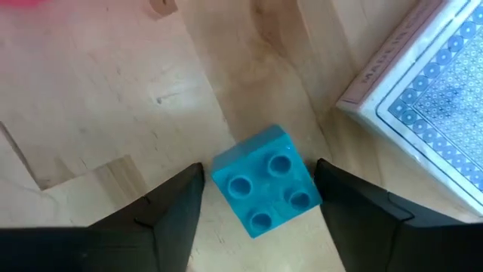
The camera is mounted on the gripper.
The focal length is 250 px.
For the small blue brick at (264,190) to reach the blue card, which vertical direction in the image does it need to move?
up
Versus the small blue brick at (264,190), is the blue card further right or further left in the image?
right
In this gripper camera view, is the small blue brick at (264,190) narrow enough to fit between fingers that open to 2 cm?
no
